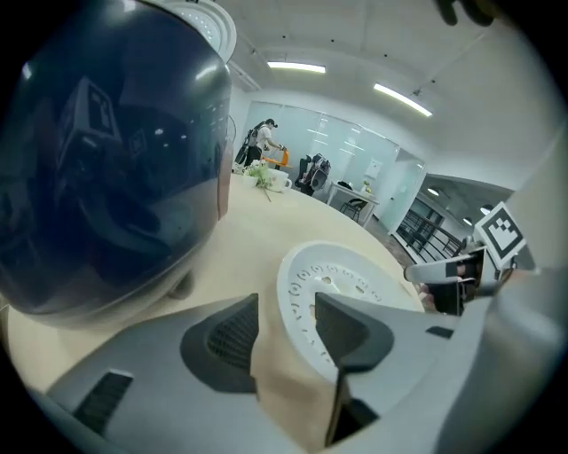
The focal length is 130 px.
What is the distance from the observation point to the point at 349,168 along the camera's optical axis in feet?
10.259

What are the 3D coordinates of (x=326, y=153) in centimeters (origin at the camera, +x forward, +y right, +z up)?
(317.2, 112.0, 197.6)

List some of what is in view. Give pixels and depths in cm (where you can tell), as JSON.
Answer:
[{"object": "cooker", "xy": [107, 178]}, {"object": "tray", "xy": [346, 276], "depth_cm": 22.0}]

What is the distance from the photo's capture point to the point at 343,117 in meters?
2.683

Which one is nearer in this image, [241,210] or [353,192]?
[241,210]

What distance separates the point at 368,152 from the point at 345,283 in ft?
12.880

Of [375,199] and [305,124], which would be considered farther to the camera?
[305,124]

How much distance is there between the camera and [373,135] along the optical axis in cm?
262.4

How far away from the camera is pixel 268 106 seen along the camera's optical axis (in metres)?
3.042

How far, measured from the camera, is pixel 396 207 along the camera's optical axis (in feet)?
10.974

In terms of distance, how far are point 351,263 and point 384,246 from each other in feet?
9.908

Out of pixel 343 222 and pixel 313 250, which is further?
pixel 343 222

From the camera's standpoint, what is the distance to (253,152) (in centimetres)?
250.2

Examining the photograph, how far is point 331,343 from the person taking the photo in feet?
0.257

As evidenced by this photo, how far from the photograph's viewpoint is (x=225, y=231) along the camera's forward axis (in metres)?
0.246

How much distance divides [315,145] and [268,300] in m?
3.880

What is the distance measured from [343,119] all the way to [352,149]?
0.835 meters

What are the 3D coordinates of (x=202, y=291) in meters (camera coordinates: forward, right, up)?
(0.138, -0.097, -0.075)
